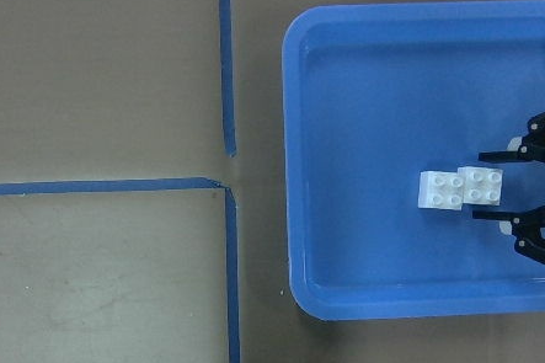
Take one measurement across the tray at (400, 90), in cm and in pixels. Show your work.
Actual span ≈ 26.5 cm
Edge pixels: (442, 4), (451, 314)
Span in pixels = √((451 − 442)² + (314 − 4)²) = 310 px
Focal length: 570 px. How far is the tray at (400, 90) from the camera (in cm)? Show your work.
Distance from the camera = focal length × actual span ÷ span in pixels = 570 × 26.5 ÷ 310 = 48.7 cm
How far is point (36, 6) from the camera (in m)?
0.501
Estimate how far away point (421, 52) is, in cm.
50.9
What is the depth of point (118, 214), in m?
0.514
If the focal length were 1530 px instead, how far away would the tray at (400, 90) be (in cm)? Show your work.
Distance from the camera = focal length × actual span ÷ span in pixels = 1530 × 26.5 ÷ 310 = 130.8 cm
